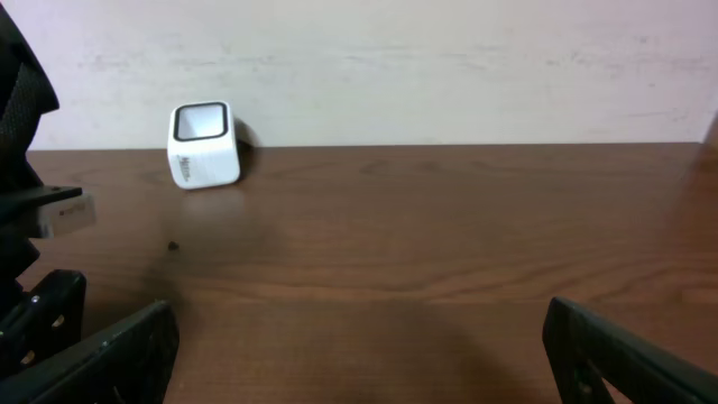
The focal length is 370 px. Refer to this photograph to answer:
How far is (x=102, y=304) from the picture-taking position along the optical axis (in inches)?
12.81

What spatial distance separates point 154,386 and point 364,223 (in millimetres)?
343

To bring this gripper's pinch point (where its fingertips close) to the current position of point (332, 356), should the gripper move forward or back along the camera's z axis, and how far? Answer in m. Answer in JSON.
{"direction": "forward", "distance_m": 0.180}

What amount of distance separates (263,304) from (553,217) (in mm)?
336

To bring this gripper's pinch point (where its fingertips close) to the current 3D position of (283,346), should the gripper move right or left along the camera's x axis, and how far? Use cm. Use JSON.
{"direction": "left", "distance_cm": 5.6}

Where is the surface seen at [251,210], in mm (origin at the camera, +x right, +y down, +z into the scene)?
(-129, 12, 453)

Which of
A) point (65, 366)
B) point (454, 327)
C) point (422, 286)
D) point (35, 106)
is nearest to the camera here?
point (65, 366)

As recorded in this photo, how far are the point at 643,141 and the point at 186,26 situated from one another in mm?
748

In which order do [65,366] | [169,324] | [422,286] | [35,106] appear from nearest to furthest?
[65,366] < [169,324] < [35,106] < [422,286]

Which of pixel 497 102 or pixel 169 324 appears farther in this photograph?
pixel 497 102

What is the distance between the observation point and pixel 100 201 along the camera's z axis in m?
0.48

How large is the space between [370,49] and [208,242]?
35.8 cm

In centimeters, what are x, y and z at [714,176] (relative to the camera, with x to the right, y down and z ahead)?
(48.8, -3.2, 49.2)

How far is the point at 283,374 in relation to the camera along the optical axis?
0.860 feet

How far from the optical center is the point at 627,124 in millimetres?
589

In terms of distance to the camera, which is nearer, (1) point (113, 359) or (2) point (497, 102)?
(1) point (113, 359)

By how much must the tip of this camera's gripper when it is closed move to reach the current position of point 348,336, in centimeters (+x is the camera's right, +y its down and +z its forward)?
(-0.6, 7.3, 19.4)

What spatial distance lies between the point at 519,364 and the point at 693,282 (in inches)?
7.94

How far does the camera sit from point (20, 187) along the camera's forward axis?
0.738 ft

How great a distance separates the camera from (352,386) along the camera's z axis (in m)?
0.25

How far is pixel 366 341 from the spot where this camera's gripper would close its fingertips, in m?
0.20

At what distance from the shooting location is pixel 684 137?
598 millimetres

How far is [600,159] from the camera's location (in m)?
0.55

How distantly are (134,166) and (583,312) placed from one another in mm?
640

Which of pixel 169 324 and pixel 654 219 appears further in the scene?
pixel 654 219

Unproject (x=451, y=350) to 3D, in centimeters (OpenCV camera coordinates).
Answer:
(7.3, 11.4, 27.5)

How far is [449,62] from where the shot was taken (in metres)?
0.55
